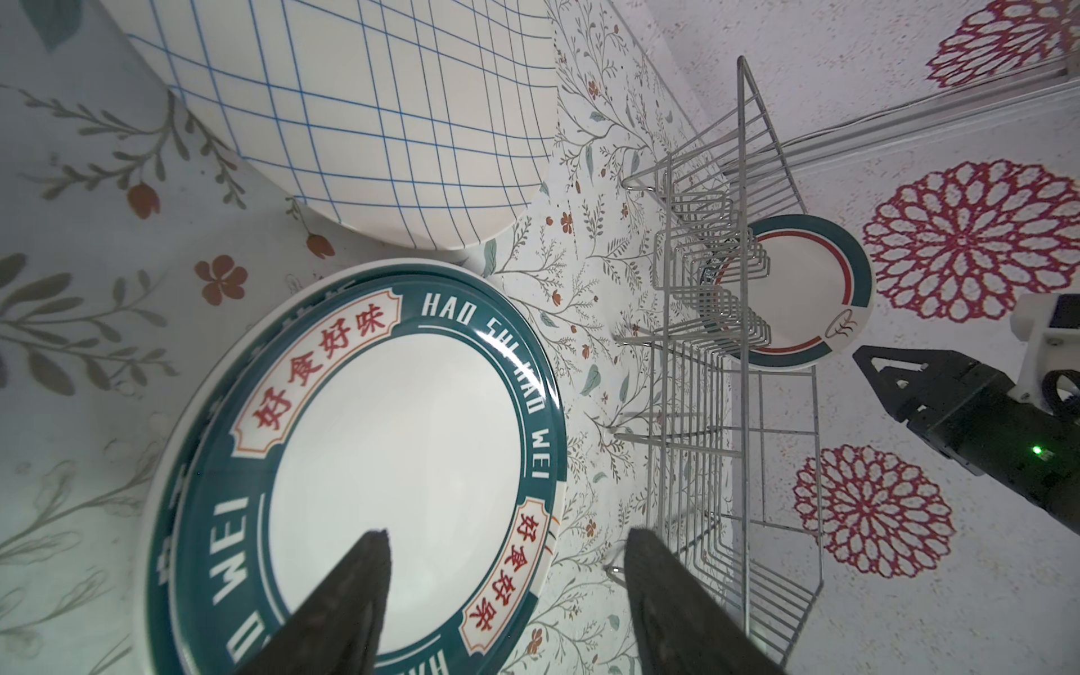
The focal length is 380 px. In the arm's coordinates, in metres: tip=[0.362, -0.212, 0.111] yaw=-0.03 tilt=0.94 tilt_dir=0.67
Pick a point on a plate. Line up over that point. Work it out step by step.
Plate: pixel (388, 418)
Where the gripper would land: (349, 474)
Offset right in the image: about 0.017 m
Offset up in the image: about 0.021 m
Image right, in the arm's axes = (cos(yaw), sin(yaw)) = (cos(-0.03), sin(-0.03)) = (1.000, -0.030)
Image up, in the arm's axes = (-sin(yaw), cos(yaw)) = (0.030, 1.000)
Move = offset right * image right + offset up * image up = 0.017 * (1.000, -0.030) + 0.021 * (0.030, 1.000) = (0.018, 0.020) m
New position = tip + move = (0.362, -0.212) + (0.018, 0.020) = (0.380, -0.192) m
Length of the move = sqrt(0.018^2 + 0.020^2) = 0.027 m
Already lined up (within 0.02 m)? 0.027 >= 0.02, so no
